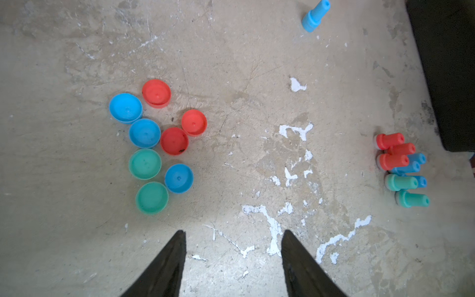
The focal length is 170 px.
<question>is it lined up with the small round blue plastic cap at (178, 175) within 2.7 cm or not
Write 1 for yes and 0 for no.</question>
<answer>0</answer>
